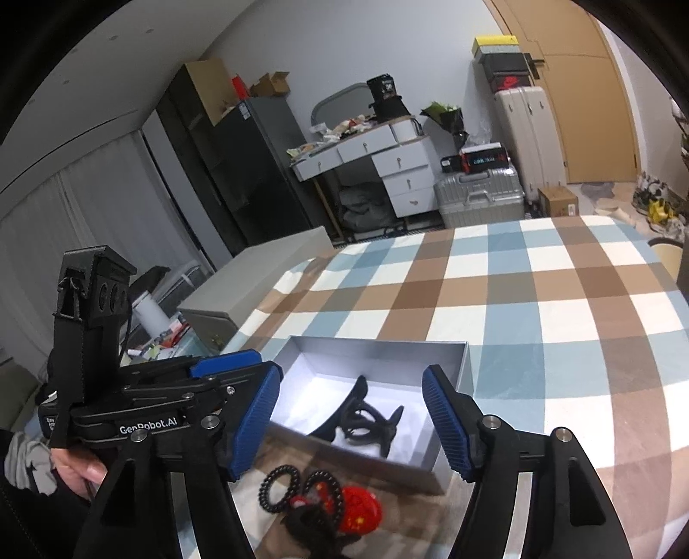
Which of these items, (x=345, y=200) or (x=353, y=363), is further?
(x=345, y=200)

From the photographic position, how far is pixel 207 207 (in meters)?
2.465

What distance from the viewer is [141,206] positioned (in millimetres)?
2412

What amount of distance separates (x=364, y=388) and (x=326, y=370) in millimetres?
59

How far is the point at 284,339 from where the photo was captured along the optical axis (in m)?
0.399

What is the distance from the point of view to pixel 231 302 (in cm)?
51.2

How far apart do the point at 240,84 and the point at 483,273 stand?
2.560 metres

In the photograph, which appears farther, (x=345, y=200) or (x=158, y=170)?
(x=158, y=170)

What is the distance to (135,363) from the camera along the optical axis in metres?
0.798

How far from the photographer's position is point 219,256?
2891 mm

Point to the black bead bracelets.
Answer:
(280,486)

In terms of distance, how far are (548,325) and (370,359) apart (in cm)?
18.6

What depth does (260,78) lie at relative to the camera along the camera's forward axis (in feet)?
5.264

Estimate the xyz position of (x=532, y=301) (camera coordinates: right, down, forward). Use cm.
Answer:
(20.4, 0.3, 25.2)

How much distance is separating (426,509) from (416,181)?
1.672 m

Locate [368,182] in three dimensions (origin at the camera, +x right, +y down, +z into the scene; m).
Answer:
(0.129, -0.915, 1.954)

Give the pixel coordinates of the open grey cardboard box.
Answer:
(463, 357)

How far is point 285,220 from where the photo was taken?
211.0 centimetres

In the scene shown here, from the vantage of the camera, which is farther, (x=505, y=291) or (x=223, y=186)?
(x=223, y=186)
